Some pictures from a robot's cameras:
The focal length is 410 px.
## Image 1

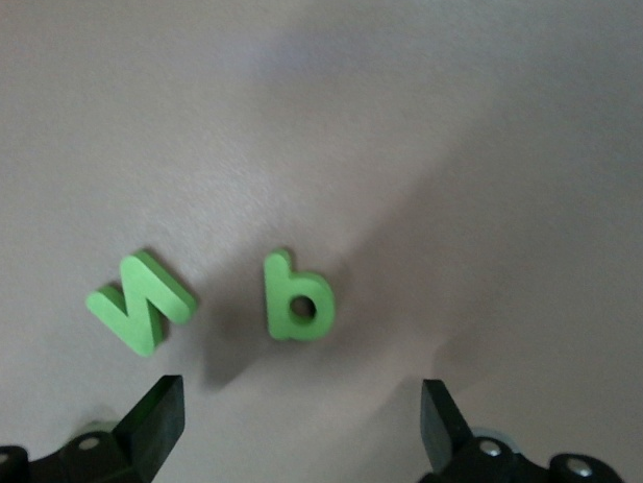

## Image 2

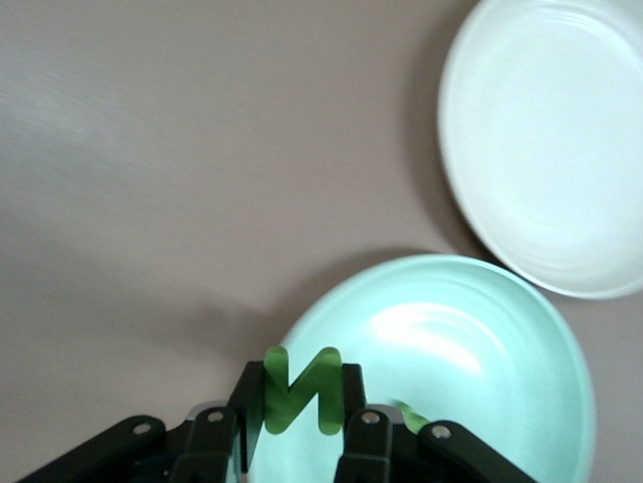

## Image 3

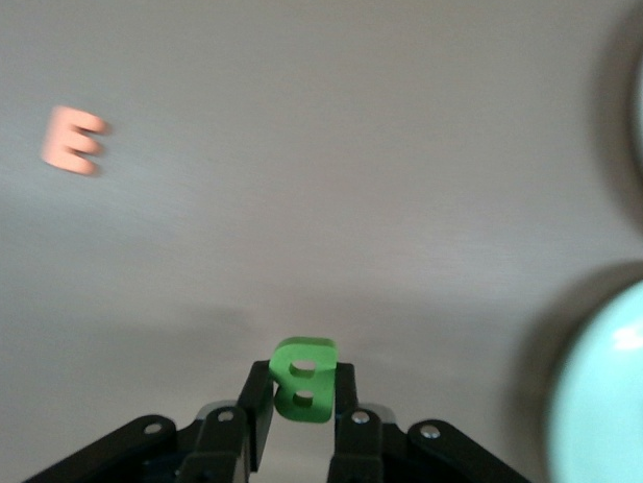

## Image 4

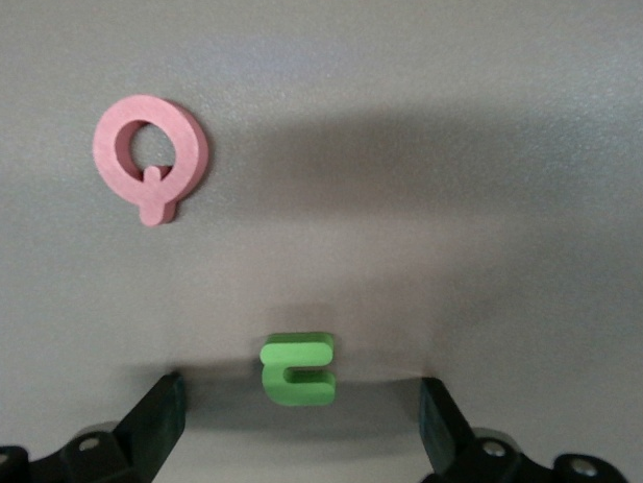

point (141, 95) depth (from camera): 12.0 cm
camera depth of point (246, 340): 14.1 cm
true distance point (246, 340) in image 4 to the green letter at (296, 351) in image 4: 2.0 cm
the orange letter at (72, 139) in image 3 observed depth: 21.3 cm
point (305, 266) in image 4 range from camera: 13.4 cm
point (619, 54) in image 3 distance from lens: 24.8 cm
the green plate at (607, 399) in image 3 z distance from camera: 22.9 cm
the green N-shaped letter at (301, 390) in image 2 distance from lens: 14.8 cm
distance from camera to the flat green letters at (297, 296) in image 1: 15.3 cm
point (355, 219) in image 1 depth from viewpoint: 14.5 cm
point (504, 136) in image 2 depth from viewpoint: 25.1 cm
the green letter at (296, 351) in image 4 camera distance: 13.2 cm
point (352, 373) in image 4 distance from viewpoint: 14.1 cm
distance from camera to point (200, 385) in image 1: 16.4 cm
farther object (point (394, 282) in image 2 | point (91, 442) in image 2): Point (394, 282) in image 2
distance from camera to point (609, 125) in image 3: 24.6 cm
